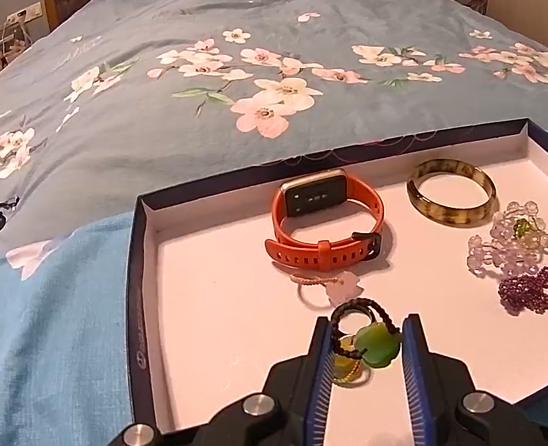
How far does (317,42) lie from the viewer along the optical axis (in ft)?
2.633

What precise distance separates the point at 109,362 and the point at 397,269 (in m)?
0.166

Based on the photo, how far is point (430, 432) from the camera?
2.68 inches

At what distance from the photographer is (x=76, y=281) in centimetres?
23.5

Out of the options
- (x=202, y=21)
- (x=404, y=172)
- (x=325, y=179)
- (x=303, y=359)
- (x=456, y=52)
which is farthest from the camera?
(x=202, y=21)

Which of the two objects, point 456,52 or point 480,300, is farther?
point 456,52

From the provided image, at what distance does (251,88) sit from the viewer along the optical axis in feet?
1.709

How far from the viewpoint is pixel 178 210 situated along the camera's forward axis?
0.825ft

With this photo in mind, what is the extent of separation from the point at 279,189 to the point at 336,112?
0.917 ft

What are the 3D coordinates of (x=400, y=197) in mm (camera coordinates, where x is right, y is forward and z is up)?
(83, 255, 17)

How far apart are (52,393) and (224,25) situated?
85.8 cm

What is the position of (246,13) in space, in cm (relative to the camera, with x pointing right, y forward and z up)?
(-10.4, 103.5, 59.3)

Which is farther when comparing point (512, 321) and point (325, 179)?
point (325, 179)

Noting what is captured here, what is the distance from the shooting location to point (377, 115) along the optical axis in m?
0.473

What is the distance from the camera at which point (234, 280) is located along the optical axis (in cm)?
22.2

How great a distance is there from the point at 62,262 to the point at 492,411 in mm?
258

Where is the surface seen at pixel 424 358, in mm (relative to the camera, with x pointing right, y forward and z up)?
(37, 92, -35)

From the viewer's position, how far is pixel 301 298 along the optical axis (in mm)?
207

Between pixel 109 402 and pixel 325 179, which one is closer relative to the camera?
pixel 109 402

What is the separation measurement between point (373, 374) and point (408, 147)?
16.1cm

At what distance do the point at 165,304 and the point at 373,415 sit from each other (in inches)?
4.93

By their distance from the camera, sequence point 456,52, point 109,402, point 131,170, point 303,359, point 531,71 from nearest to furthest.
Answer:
point 303,359, point 109,402, point 131,170, point 531,71, point 456,52

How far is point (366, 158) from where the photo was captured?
0.850 ft
